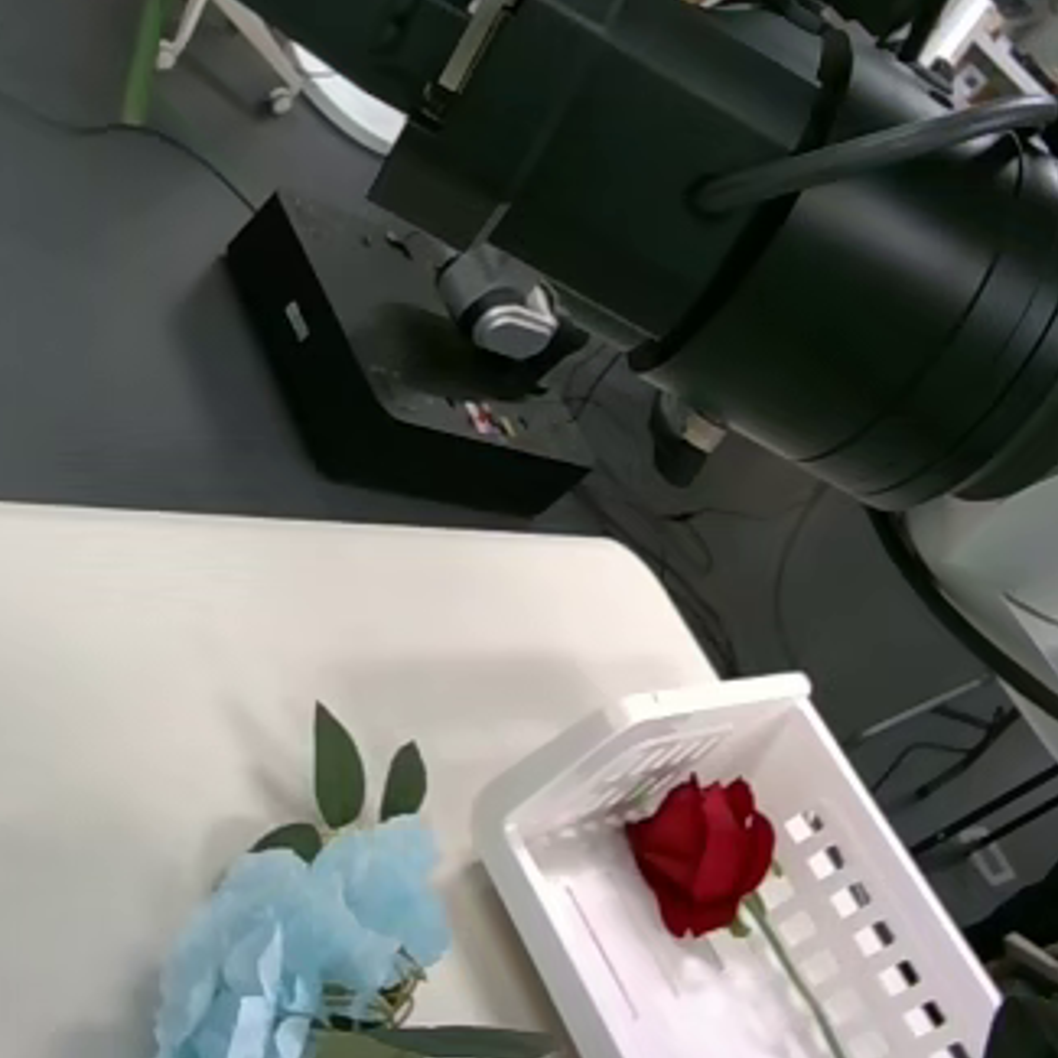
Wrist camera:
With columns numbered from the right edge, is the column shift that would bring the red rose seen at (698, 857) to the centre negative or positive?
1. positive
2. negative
1

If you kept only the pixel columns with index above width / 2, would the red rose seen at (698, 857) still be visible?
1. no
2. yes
2

